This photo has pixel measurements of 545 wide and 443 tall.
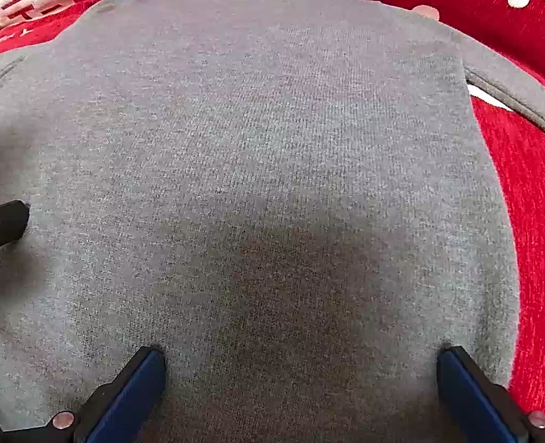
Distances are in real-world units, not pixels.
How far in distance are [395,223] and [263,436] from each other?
11.5 cm

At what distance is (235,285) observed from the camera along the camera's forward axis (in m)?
0.140

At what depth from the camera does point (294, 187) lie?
159 millimetres

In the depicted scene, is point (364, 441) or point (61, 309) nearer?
point (364, 441)

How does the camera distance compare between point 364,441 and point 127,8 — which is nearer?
point 364,441

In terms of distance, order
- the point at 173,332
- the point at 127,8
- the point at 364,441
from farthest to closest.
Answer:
the point at 127,8
the point at 173,332
the point at 364,441

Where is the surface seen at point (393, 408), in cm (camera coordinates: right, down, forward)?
(5.0, 7.8, 11.3)

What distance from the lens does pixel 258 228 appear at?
0.151m

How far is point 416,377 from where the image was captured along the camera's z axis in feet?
0.387

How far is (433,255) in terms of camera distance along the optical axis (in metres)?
0.143

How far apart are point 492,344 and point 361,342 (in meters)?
0.067

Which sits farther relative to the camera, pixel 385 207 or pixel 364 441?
pixel 385 207

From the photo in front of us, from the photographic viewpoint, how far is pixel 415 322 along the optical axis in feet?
0.423

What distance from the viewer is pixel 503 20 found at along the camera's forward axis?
0.935 feet

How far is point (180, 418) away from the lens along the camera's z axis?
0.115 m

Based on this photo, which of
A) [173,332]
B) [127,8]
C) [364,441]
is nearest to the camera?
[364,441]

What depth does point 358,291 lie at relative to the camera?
13.7 cm

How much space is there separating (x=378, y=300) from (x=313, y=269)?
0.106 ft

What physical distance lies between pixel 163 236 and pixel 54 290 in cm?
6.9

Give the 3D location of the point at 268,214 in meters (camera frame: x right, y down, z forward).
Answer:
(-0.002, -0.003, 0.153)

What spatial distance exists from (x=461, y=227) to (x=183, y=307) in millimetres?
143

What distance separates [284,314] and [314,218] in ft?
0.154

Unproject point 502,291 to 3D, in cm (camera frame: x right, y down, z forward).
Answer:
(11.5, 3.3, 13.0)
